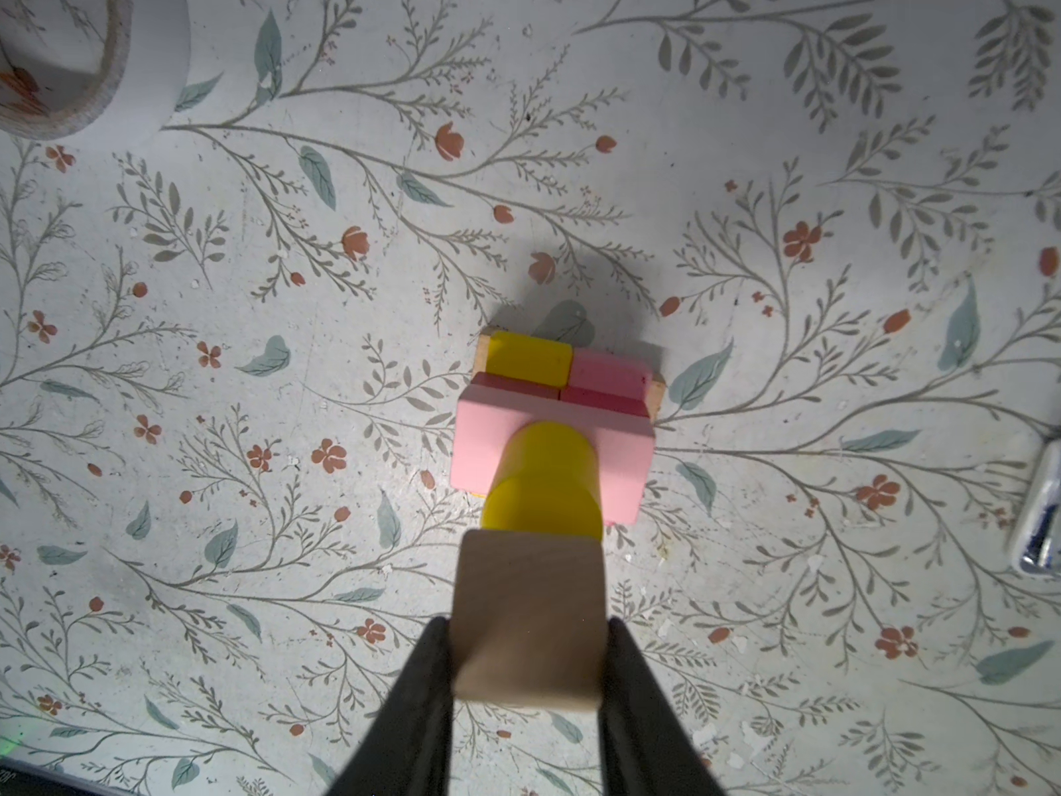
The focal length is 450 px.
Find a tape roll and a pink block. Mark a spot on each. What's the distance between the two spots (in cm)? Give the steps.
Tape roll: pixel (107, 106), depth ≈ 15.5 cm
Pink block: pixel (611, 374), depth ≈ 15.7 cm
Gap across the image ≈ 19.6 cm
Depth gap = 15.7 - 15.5 = 0.2 cm
Total distance = √(gap across the image² + depth gap²) = √(19.6² + 0.2²) = 19.6 cm
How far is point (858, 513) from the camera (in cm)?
19.3
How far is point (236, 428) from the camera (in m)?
0.213
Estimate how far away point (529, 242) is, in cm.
17.6
